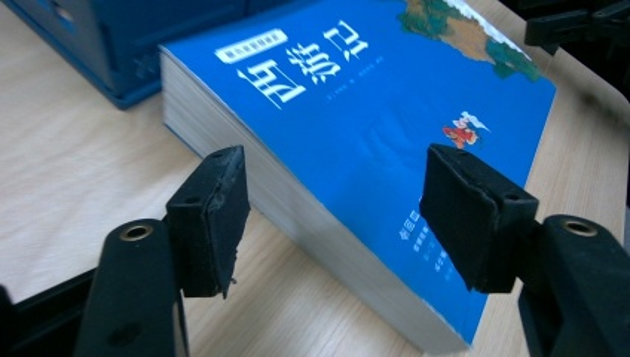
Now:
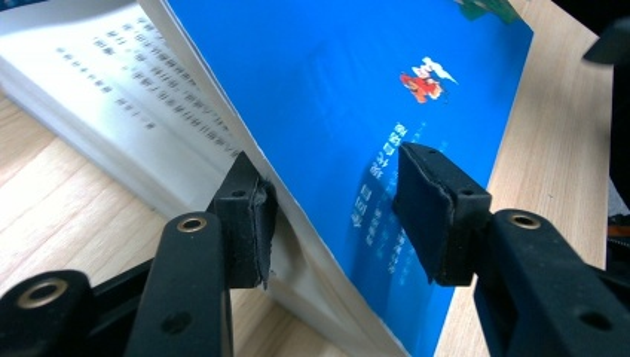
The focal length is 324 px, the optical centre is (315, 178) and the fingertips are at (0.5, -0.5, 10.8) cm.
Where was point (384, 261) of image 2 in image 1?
[430, 262]
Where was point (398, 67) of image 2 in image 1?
[441, 121]
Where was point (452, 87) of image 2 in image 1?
[486, 134]
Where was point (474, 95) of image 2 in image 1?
[506, 141]
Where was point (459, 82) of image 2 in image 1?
[492, 130]
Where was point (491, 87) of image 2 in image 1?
[519, 133]
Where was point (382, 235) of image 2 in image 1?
[429, 244]
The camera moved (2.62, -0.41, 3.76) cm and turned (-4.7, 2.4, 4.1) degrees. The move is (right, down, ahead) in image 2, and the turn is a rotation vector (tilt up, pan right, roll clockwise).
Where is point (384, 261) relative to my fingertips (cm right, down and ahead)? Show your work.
Match in image 1: (430, 262)
Lens distortion: small
With the camera's turn undone = (430, 262) rotated by (4.7, -2.4, -4.1) degrees = (418, 226)
Shift in y = 226 − 261 = -35 px
Pixels from centre = 226 − 178 = 48 px
Depth = (focal length × move down − pixels from centre × move ahead) ÷ shift = (324 × (-0.41) − 48 × 3.76) ÷ (-35) = (-132.84 − 180.48) ÷ (-35) = -313.32 ÷ (-35) = 9.0 cm
Right of the camera = (x − centre x) × depth ÷ focal length = (384 − 315) × 9.0 ÷ 324 = 1.9 cm
Down from the camera = (y − centre y) × depth ÷ focal length = (261 − 178) × 9.0 ÷ 324 = 2.3 cm
Offset = (right, down, depth) − fingertips = (1.9, 2.3, 9.0) − (0.5, -0.5, 10.8) = (1.4, 2.8, -1.8) cm
Between the fingers? no
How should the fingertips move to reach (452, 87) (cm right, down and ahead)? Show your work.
Match in image 1: (486, 134)
Lens distortion: small, but the point shifts too little to triangulate reliably
Depth by eye ≈ 15.7 cm
Right of the camera = (x − centre x) × depth ÷ focal length = (452 − 315) × 15.7 ÷ 324 = 6.6 cm
Down from the camera = (y − centre y) × depth ÷ focal length = (87 − 178) × 15.7 ÷ 324 = -4.4 cm
Offset = (right, down, depth) − fingertips = (6.6, -4.4, 15.7) − (0.5, -0.5, 10.8) = (6.1, -3.9, 4.9) cm
Between the fingers? no
